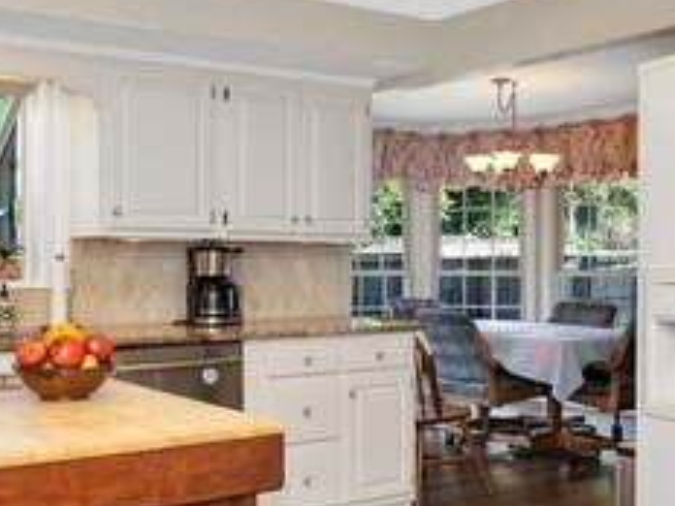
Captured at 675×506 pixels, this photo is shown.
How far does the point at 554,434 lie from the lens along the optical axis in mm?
6394

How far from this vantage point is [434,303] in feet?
26.7

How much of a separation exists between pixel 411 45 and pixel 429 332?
2.33 meters

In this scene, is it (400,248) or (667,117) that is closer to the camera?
(667,117)

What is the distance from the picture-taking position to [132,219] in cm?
427

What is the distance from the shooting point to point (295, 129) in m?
4.85

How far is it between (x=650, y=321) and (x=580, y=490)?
3064 mm

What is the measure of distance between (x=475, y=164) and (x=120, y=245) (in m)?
3.64

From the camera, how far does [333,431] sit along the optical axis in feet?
14.9

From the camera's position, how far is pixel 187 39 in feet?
13.4

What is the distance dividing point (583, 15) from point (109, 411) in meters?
2.93

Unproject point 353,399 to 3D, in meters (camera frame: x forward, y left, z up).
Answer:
(4.61, -0.06, -0.69)

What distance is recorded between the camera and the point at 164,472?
1892 millimetres

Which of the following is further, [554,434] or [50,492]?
[554,434]

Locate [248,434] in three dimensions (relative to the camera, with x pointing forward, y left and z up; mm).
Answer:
(2016, 189, -377)

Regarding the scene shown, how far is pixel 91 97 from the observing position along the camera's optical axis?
13.8 ft

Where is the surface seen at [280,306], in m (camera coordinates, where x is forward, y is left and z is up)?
(5.14, 0.31, -0.28)

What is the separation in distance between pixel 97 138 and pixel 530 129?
5.15 meters

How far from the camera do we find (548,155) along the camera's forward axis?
7292mm

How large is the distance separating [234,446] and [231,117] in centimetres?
284

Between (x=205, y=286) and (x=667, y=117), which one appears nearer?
(x=667, y=117)

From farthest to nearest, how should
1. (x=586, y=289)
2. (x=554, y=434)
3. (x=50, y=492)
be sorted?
1. (x=586, y=289)
2. (x=554, y=434)
3. (x=50, y=492)

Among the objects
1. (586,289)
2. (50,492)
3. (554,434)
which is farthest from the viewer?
(586,289)
